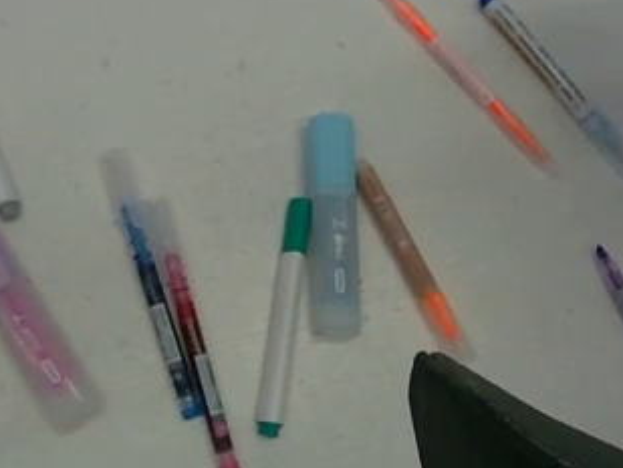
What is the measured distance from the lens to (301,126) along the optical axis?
433 mm

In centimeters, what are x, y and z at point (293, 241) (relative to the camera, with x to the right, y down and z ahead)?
(-1.0, 0.4, 40.6)

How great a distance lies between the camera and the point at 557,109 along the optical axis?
1.537 ft

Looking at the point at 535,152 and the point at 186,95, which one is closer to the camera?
the point at 186,95

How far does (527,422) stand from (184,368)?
28.6 centimetres

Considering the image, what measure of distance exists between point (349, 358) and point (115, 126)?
0.566ft

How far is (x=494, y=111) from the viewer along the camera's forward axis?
0.46m

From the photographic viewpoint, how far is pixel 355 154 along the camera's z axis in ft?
1.39

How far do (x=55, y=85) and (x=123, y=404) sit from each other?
0.567ft

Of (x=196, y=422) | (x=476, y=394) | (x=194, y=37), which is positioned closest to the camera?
(x=476, y=394)

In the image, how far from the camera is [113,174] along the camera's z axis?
0.40 meters

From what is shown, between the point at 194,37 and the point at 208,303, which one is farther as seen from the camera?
the point at 194,37

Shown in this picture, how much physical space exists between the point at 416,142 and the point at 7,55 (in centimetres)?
22.9

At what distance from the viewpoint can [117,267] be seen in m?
0.39

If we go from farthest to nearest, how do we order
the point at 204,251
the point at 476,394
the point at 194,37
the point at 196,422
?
the point at 194,37
the point at 204,251
the point at 196,422
the point at 476,394

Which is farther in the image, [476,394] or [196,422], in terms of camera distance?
[196,422]

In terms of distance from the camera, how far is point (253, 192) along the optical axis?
16.41 inches

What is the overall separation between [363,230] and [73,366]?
16.5 centimetres

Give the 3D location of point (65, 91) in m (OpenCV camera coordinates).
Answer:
(-0.132, -0.076, 0.411)

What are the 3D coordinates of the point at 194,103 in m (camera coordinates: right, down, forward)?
(-0.064, -0.071, 0.424)

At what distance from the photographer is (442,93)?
0.46 metres

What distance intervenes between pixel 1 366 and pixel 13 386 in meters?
0.01

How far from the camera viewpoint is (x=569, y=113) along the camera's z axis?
18.46 inches
